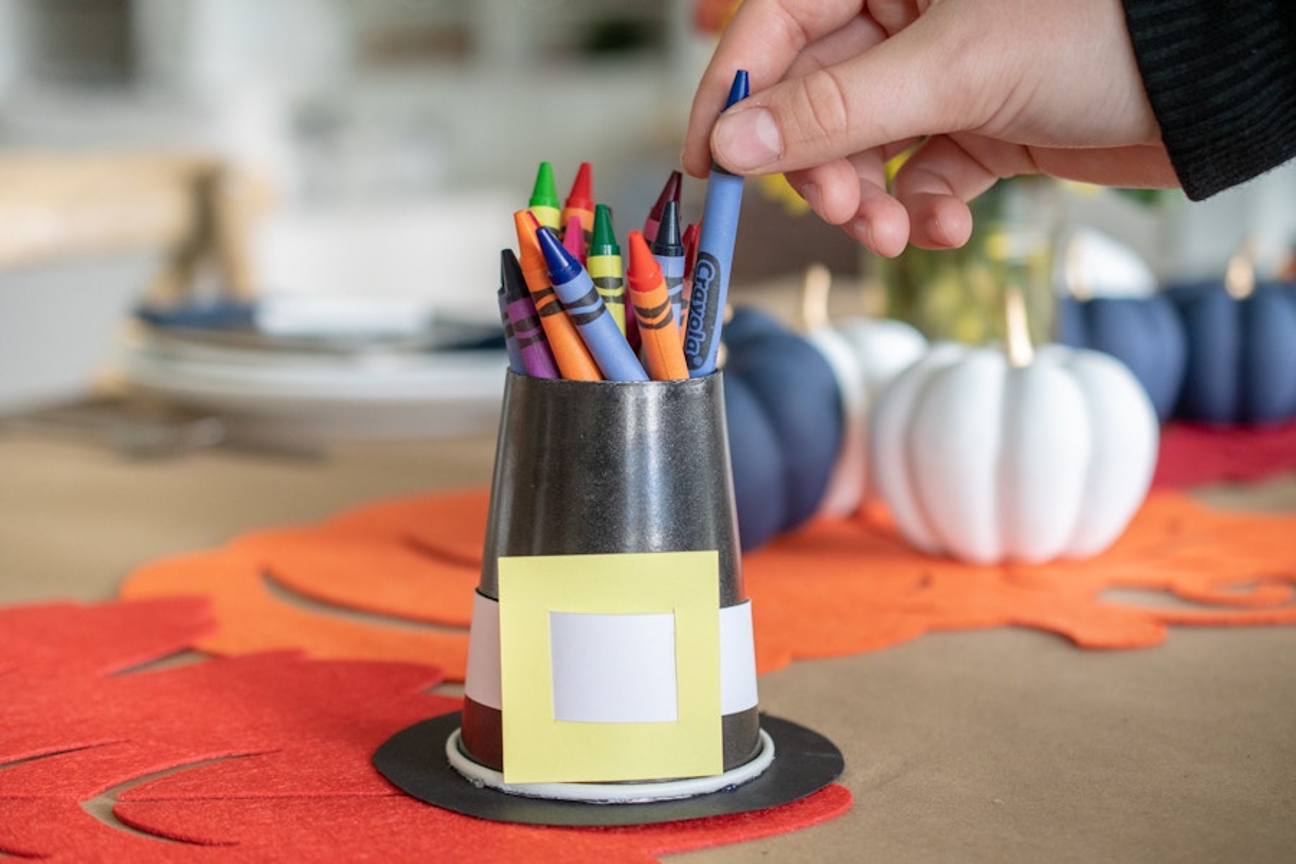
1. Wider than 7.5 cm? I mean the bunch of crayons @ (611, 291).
no
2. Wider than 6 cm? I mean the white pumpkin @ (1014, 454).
yes
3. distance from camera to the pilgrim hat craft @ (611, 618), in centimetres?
approximately 46.1 cm
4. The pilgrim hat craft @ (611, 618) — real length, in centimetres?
approximately 12.5 cm
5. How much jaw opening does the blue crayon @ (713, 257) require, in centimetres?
approximately 0.7 cm
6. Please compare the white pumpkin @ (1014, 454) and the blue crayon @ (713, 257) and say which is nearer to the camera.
the blue crayon
